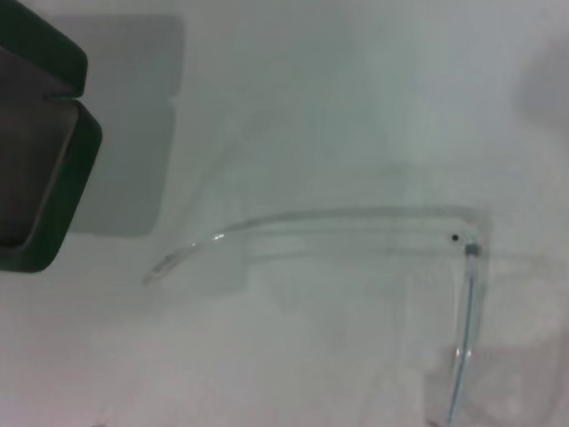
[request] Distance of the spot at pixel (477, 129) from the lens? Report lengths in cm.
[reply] Approx. 26.7 cm
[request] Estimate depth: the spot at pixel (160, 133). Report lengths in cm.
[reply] Approx. 30.3 cm
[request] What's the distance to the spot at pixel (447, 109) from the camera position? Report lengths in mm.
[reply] Approx. 272 mm
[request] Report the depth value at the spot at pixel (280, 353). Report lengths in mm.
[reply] Approx. 266 mm
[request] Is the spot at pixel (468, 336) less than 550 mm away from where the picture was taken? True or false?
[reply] True
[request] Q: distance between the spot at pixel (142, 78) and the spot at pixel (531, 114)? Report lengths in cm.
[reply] Approx. 17.2 cm
